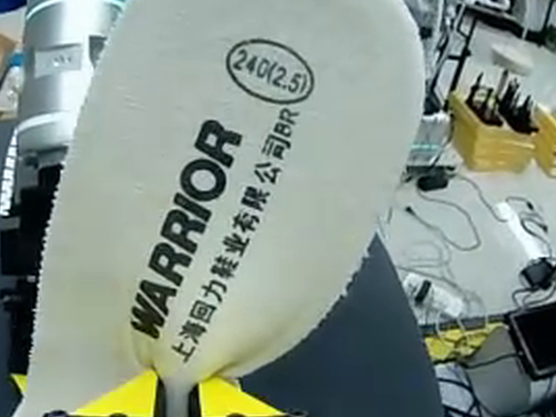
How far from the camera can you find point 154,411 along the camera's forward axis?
8.4 centimetres

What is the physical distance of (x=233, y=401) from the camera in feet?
0.303

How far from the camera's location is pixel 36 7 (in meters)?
0.274

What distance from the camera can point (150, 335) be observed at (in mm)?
99

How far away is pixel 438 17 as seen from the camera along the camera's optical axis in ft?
5.317

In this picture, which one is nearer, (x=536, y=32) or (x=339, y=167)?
(x=339, y=167)

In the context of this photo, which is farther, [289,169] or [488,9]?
[488,9]

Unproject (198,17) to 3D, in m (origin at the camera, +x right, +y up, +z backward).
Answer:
(-0.015, 0.038, -0.081)

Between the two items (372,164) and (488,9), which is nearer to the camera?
(372,164)

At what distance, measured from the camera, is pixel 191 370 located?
10.2 centimetres

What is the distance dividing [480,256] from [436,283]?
0.308 metres

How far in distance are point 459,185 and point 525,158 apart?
1.843 ft

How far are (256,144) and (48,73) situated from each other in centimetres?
24.7

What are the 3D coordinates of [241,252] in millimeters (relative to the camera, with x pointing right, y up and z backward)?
(-8, -9, -94)

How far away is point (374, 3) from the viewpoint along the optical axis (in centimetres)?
8.1

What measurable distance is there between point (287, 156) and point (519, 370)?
3.576 ft

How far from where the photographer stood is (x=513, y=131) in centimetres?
205.5

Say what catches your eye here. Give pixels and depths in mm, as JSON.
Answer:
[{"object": "insole", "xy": [237, 164], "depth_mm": 89}]
